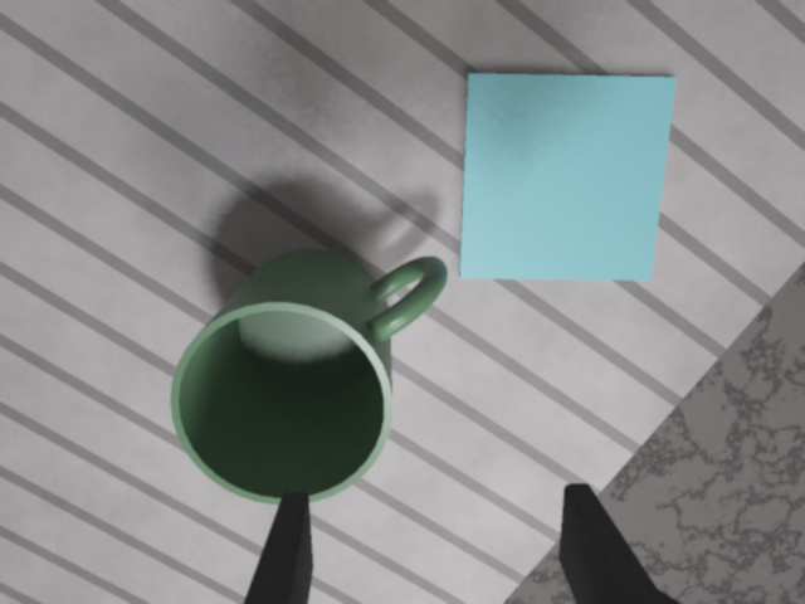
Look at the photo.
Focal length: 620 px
Wrist image vertical direction from the tool axis for the tile = up
the mug forward separation from the jaw tips along the gripper's pointing direction = 19.0 centimeters
gripper-frame offset to the surface at (634, 229) = right by 11.6 centimeters, up by 2.8 centimeters, forward by 19.2 centimeters
the tile ahead of fingertips along the approach axis = 19.3 centimeters
lateral and vertical TCP move to the surface at (93, 110) = left by 14.8 centimeters, up by 8.6 centimeters
lateral correction for the mug = left
the tile side-to-side offset relative to the gripper = right by 7.7 centimeters
